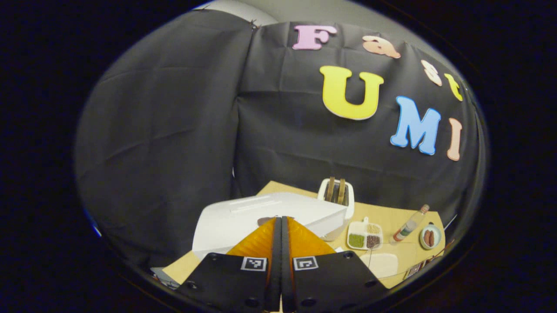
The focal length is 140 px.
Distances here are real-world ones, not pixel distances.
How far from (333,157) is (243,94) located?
2.310 ft

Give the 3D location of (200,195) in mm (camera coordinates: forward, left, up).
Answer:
(779, 525, -269)

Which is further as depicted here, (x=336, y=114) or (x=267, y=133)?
(x=267, y=133)

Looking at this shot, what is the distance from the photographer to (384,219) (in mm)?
491

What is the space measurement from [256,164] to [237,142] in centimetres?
22.4

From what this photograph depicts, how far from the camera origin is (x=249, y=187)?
40.87 inches

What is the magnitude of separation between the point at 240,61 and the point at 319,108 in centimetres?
63.9

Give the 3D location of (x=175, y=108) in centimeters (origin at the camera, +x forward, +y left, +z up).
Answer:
(50.4, 52.8, 29.2)

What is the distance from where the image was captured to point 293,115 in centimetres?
72.7

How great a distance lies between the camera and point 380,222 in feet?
1.55

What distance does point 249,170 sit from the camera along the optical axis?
0.97 metres

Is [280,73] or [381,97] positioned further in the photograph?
[280,73]

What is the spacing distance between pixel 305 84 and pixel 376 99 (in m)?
0.40

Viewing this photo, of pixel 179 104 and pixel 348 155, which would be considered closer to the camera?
pixel 179 104

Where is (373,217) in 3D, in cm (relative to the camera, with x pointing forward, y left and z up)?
(52.0, -46.7, -33.0)

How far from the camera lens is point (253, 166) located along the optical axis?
94.5cm

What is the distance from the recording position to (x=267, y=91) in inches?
28.22

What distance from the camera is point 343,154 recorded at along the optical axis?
0.71 metres

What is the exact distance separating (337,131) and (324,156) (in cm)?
17.5

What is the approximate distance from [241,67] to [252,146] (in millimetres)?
628

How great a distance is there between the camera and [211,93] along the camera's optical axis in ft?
2.10
